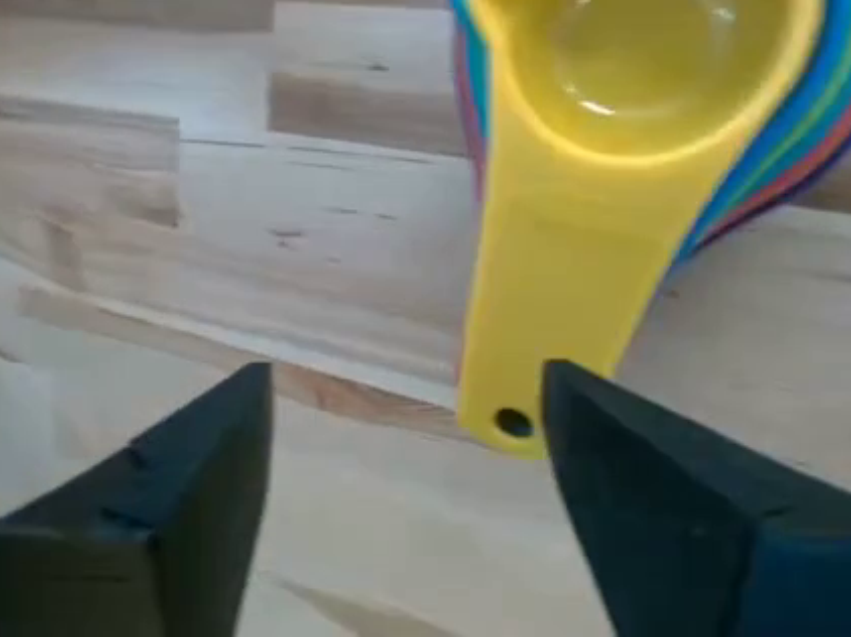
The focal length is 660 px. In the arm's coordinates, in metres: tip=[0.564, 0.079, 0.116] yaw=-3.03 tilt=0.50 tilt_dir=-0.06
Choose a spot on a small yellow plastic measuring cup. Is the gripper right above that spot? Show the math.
Small yellow plastic measuring cup: at (648, 11)
Spot straight below the gripper: (492, 313)
Offset right in the image ≈ 0.024 m
Offset up in the image ≈ 0.063 m
Image right, in the arm's axes = (cos(yaw), sin(yaw)) = (cos(-3.03), sin(-3.03)) = (-0.994, -0.111)
Image up, in the arm's axes = (-sin(yaw), cos(yaw)) = (0.111, -0.994)
Move = offset right × image right + offset up × image up = 0.024 × (-0.994, -0.111) + 0.063 × (0.111, -0.994) = (-0.017, -0.065) m
New position = tip + move = (0.564, 0.079) + (-0.017, -0.065) = (0.547, 0.014) m
Length of the move = √((-0.017)² + (-0.065)²) = 0.067 m
Lined up (within 0.02 m)? 0.067 ≥ 0.02, so no
